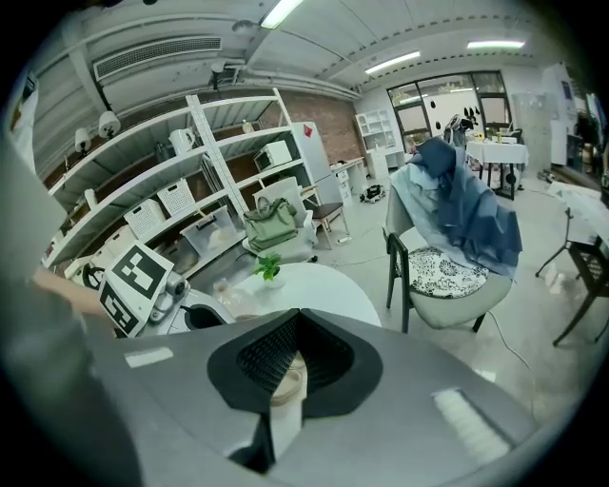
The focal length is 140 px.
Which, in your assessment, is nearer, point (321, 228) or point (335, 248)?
point (335, 248)

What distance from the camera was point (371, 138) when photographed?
3403 millimetres

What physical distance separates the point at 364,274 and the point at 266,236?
853 millimetres

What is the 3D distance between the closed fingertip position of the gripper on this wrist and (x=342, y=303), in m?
0.19

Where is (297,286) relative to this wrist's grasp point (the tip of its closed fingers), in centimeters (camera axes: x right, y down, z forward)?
(-0.7, 6.6, 24.7)

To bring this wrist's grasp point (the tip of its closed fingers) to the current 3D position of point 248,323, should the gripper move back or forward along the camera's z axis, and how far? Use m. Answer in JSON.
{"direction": "back", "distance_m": 0.033}

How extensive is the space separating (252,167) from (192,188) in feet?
2.68

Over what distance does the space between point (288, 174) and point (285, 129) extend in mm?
580

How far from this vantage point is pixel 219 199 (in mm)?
1550

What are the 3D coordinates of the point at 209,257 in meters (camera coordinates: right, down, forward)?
(-0.792, 0.151, 1.099)

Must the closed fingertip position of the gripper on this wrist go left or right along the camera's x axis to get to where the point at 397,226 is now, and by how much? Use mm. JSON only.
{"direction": "right", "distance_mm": 380}

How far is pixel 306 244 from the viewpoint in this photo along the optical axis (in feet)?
3.33

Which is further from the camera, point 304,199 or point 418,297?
point 304,199

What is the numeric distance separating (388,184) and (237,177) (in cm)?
297.9

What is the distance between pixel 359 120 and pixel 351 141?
2.292 ft

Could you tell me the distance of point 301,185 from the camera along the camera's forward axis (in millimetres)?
1690

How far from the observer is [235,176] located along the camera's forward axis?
5.469 feet

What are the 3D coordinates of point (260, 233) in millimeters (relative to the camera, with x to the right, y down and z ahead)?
(-353, -51, 1165)

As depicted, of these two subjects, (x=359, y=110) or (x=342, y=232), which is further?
(x=359, y=110)

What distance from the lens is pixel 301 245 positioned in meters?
1.01

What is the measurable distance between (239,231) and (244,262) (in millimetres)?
602

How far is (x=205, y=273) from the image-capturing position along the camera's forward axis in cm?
159.0

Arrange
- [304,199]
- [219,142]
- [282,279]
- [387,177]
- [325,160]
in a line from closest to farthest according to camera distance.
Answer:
[282,279] < [219,142] < [304,199] < [325,160] < [387,177]

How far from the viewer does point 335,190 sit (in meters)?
2.19

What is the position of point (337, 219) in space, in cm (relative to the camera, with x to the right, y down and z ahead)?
(53.0, -31.4, 216.2)

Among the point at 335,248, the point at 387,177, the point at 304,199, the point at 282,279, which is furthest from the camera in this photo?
the point at 387,177

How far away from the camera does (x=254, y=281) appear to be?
1.398 ft
